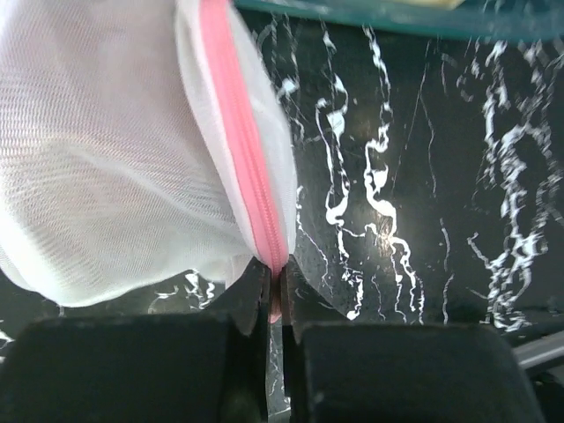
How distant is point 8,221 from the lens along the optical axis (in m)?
0.16

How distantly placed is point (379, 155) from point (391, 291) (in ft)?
0.42

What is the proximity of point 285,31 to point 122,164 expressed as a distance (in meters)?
0.16

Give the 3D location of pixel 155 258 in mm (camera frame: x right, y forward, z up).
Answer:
(-70, 188, -24)

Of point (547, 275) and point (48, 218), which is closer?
point (48, 218)

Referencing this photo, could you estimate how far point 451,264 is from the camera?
0.33 meters

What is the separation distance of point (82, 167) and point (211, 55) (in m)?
0.10

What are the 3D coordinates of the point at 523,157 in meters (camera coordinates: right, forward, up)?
(0.229, 0.324, 0.055)

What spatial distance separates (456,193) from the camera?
31.7 cm

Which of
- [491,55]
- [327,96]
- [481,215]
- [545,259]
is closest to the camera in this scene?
[327,96]

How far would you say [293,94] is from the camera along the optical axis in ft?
0.88

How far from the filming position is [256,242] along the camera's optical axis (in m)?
0.13

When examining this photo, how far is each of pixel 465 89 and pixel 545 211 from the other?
0.513 ft

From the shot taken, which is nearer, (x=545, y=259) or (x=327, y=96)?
(x=327, y=96)

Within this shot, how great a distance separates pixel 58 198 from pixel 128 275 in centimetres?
5.2

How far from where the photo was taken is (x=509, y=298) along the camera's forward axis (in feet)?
1.17

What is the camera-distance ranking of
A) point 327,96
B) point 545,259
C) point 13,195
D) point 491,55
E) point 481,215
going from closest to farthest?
point 13,195
point 327,96
point 491,55
point 481,215
point 545,259

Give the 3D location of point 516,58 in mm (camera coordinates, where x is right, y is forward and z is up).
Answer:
(207, 301, 139)

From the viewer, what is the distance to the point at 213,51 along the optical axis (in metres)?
0.12

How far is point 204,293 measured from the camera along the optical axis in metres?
0.29

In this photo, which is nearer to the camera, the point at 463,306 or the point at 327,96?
the point at 327,96

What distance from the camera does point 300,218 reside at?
29.0 cm

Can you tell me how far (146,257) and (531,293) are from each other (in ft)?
1.27
